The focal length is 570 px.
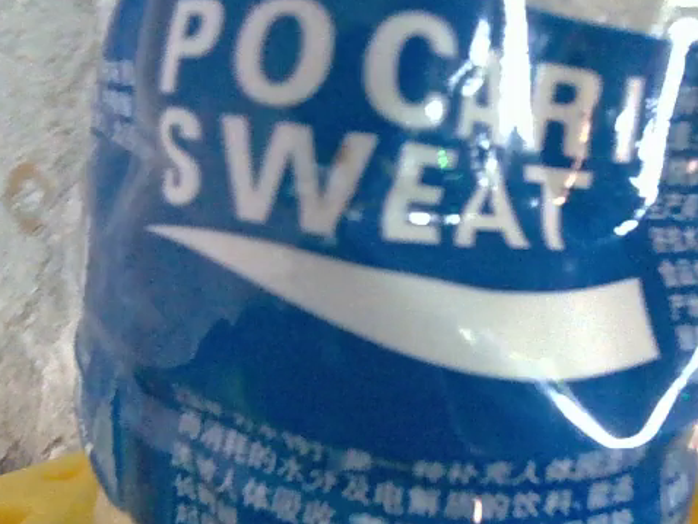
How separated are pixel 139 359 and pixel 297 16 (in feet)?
0.131

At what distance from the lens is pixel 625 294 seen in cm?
6.0

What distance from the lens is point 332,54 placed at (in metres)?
0.057

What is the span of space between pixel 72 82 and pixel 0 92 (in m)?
0.017

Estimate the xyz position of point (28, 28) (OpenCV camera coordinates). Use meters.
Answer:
(-0.061, -0.044, 0.104)

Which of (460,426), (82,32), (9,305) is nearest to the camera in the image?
(460,426)

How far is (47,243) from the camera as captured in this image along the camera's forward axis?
116mm

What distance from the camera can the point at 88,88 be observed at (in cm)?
10.4

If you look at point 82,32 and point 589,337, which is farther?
point 82,32

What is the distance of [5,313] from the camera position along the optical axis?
12.4cm

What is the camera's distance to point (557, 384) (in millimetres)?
56

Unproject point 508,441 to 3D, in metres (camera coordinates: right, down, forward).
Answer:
(0.015, 0.017, 0.054)

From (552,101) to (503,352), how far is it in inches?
1.09

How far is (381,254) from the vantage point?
0.056m

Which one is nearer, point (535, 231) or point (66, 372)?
point (535, 231)

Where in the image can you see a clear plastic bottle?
(425, 250)

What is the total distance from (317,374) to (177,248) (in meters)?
0.020

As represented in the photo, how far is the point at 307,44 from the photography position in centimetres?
5.8
